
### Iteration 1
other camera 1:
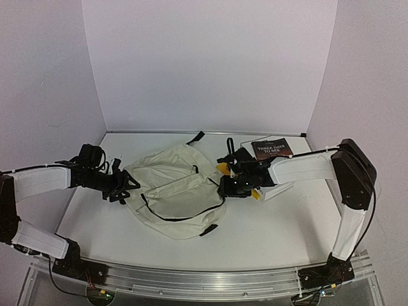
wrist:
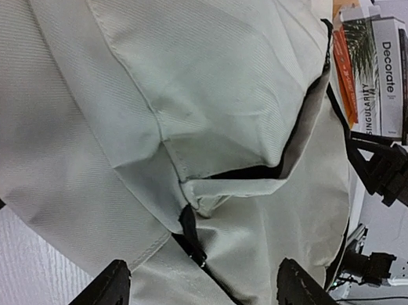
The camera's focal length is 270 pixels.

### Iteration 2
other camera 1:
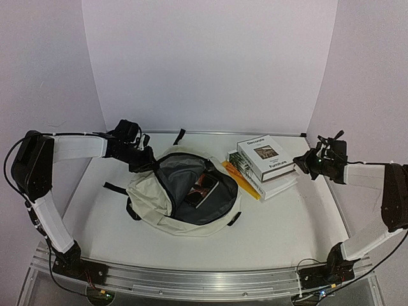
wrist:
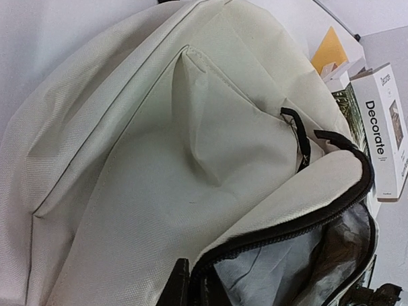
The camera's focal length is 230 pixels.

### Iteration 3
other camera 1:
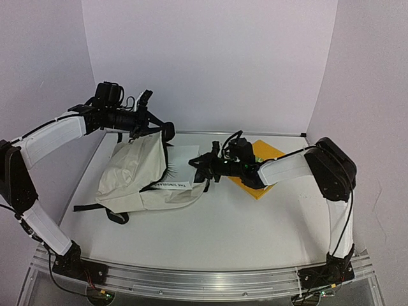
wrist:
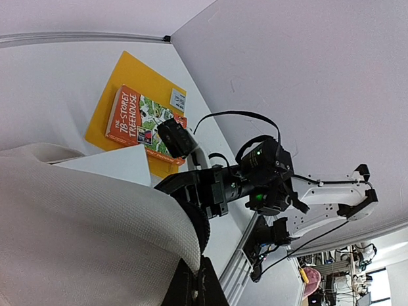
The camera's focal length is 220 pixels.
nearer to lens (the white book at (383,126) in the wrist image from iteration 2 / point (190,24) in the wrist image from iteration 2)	point (190,24) in the wrist image from iteration 2
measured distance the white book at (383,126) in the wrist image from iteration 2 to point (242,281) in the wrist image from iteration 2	0.311m
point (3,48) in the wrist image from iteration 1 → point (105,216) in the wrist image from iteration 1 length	0.112m
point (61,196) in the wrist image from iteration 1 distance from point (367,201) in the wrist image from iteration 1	0.869m
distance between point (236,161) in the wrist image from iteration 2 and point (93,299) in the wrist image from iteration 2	0.146m
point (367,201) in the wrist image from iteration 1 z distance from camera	0.742m
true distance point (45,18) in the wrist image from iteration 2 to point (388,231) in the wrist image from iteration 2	0.925m
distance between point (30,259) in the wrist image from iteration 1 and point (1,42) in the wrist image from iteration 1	0.129m
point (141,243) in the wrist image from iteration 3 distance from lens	0.100m
